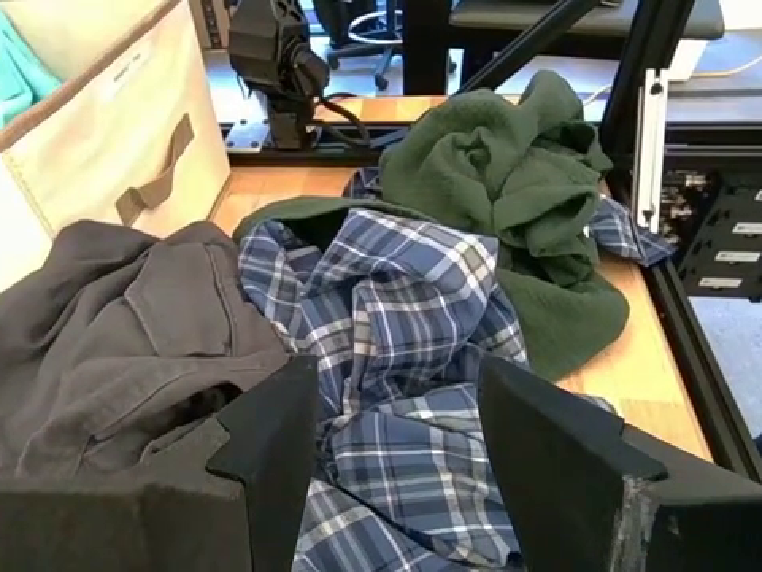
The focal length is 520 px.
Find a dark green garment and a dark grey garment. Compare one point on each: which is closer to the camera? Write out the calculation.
Dark green garment: pixel (521, 207), depth ≈ 39.0 cm
Dark grey garment: pixel (118, 358), depth ≈ 25.5 cm
Depths: 25.5 < 39.0
Answer: dark grey garment
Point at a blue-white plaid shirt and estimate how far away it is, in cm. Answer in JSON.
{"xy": [404, 343], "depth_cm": 27.6}
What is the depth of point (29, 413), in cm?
27.1
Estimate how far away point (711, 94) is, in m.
2.410
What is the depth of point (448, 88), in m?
0.874
